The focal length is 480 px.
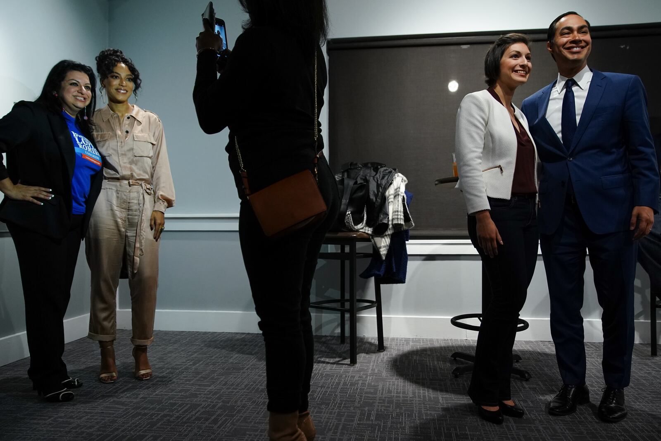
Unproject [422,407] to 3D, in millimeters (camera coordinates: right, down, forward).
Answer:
(388, 793, 2018)

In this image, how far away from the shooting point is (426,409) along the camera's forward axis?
2.00m

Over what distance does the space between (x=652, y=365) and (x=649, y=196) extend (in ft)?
4.38

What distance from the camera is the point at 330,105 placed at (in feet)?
11.9

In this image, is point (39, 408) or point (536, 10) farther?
point (536, 10)

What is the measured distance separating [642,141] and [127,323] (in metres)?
3.54

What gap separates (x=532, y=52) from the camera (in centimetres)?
341

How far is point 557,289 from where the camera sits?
6.59 feet

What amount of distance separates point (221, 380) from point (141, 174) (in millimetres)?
1131

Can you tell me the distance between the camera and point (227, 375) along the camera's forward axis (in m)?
2.49

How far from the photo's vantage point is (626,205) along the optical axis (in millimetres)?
1905

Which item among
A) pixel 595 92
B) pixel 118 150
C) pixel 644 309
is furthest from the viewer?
pixel 644 309

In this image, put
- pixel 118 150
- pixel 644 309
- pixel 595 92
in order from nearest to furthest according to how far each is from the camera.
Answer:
pixel 595 92 < pixel 118 150 < pixel 644 309

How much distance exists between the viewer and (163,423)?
1.85 metres

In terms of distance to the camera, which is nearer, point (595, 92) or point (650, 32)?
point (595, 92)

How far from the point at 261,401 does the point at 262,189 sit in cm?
132

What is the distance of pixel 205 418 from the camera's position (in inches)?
75.1

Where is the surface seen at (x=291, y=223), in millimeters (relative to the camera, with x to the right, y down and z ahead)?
(-90, 8, 1093)

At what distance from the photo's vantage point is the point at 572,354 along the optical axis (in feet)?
6.53

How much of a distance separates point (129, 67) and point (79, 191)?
2.46 feet

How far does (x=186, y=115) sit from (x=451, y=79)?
2035mm

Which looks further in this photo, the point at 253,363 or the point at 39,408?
the point at 253,363

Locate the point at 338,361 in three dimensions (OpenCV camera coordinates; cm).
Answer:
(5, 82, 276)
